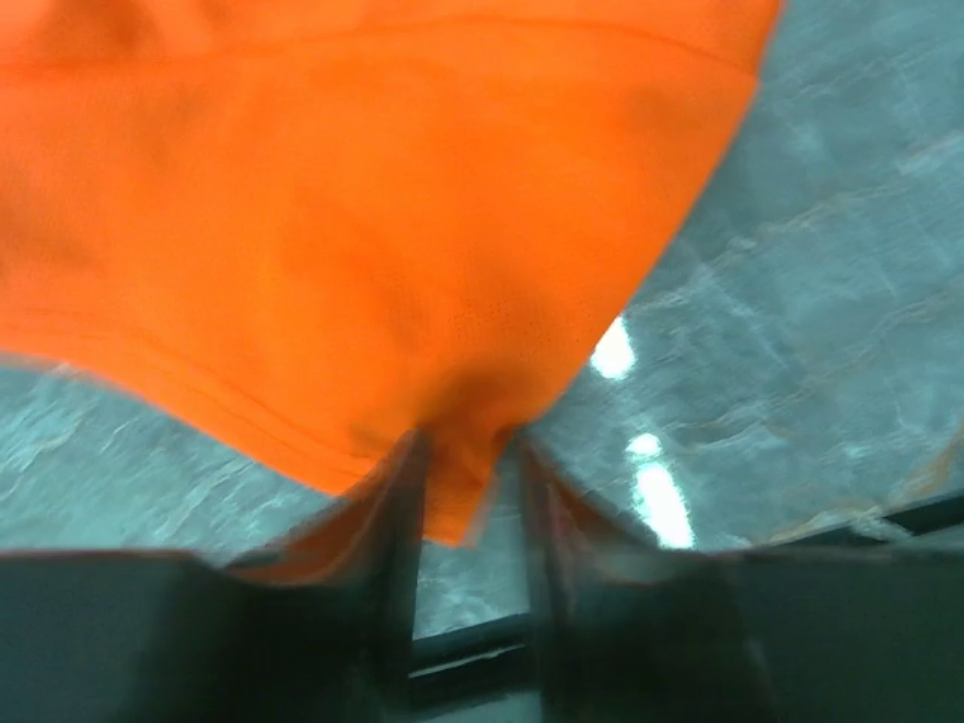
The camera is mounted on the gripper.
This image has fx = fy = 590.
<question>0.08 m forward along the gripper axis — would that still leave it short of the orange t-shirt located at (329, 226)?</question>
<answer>No</answer>
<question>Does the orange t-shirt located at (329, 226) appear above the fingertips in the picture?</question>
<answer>Yes.</answer>
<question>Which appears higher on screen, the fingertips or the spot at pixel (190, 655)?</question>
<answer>In the picture, the fingertips appear higher than the spot at pixel (190, 655).</answer>
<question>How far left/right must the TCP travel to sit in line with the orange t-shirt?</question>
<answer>Around 0.034 m to the left.</answer>
